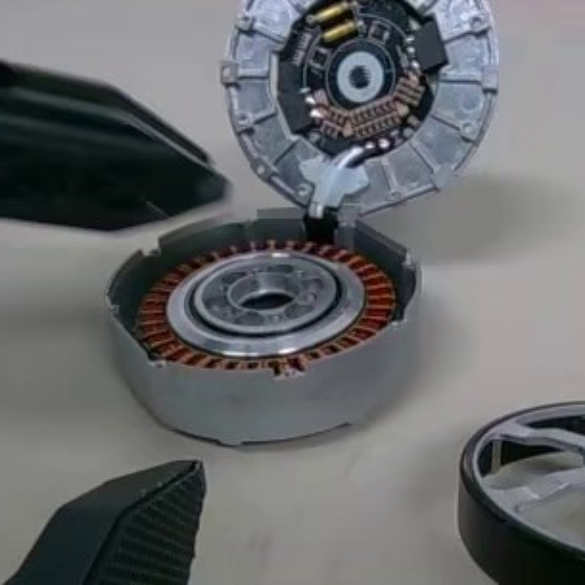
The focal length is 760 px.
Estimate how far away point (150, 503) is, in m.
0.083
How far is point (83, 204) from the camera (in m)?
0.184
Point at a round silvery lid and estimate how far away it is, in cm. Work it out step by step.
Position in the image: (361, 66)
Opposite edges: (221, 78), (497, 78)
Size in pixels = 497 − 221 = 276 px
Actual size ≈ 9.1 cm
Distance from the camera = focal length × actual size / size in pixels = 760 × 9.1 / 276 = 25.1 cm
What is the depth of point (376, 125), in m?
0.252
